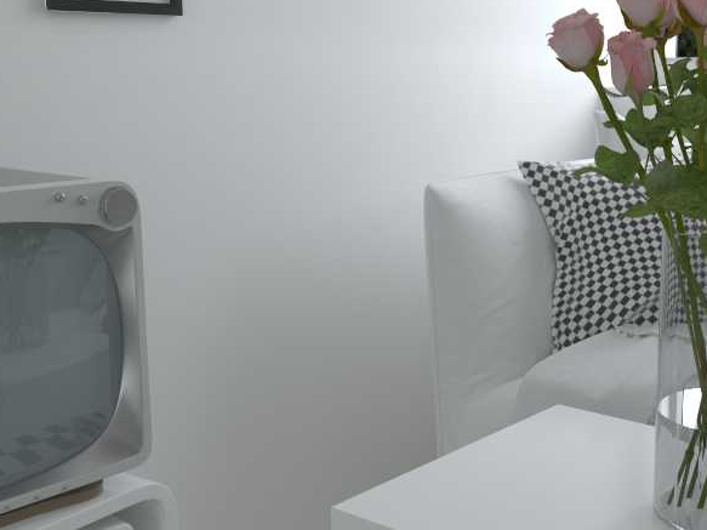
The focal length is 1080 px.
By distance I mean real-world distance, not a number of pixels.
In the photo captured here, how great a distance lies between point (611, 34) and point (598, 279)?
102 centimetres

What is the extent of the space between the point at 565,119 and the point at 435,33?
0.55 m

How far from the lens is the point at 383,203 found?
2.19 metres

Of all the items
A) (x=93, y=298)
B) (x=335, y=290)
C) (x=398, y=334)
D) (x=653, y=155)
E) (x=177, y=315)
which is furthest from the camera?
(x=398, y=334)

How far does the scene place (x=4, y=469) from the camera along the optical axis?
4.03 feet

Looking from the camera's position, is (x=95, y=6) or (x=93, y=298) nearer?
(x=93, y=298)

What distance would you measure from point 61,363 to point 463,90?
4.33 ft

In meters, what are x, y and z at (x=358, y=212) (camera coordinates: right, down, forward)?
(0.01, -0.10, 2.14)

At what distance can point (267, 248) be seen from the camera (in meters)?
1.98

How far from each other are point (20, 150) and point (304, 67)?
1.91ft

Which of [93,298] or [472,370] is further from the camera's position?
[472,370]

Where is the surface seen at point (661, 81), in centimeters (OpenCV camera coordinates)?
(84, -50, 286)

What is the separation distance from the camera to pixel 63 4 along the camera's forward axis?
63.4 inches

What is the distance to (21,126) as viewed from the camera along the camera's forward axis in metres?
1.60

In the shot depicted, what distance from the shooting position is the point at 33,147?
1.62 m

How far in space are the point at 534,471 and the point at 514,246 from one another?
2.68 feet

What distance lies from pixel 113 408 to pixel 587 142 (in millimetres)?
1740

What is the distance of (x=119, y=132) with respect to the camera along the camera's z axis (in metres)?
1.72

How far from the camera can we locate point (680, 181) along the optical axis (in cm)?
101

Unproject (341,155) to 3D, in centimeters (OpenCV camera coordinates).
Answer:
(-2, -21, 209)

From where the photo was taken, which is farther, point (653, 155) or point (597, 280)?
point (597, 280)

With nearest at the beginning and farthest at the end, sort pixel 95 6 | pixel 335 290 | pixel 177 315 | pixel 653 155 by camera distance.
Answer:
pixel 653 155 < pixel 95 6 < pixel 177 315 < pixel 335 290

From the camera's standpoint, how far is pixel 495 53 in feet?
7.90
